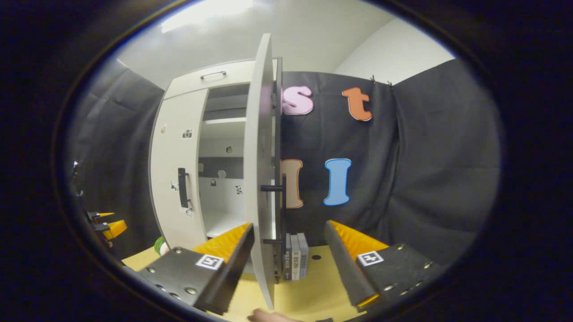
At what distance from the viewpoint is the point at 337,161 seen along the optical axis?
0.697m

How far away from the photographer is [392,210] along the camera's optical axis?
2.022ft

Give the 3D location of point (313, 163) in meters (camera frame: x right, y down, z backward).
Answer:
(0.129, -0.009, -0.710)

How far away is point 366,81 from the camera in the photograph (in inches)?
25.76

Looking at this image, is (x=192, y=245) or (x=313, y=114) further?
(x=313, y=114)

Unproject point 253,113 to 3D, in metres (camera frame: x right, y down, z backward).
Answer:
(-0.041, -0.070, -0.162)

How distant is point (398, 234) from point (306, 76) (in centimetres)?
118.0

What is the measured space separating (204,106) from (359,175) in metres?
0.788

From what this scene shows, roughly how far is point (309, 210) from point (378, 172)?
0.436 m

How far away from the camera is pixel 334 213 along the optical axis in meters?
0.720

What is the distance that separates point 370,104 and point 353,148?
0.330 m

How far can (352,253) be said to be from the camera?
78 mm

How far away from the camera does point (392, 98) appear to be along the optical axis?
63.4 centimetres

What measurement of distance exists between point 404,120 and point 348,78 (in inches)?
17.43

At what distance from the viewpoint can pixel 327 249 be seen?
0.727 metres

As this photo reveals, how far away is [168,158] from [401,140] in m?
1.087

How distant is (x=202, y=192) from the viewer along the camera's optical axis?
25.86 inches

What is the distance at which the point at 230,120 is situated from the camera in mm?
402

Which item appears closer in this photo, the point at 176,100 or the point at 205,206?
the point at 176,100

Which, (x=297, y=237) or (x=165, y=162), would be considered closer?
(x=165, y=162)

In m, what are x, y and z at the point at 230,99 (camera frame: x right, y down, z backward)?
(-0.240, -0.310, -0.511)
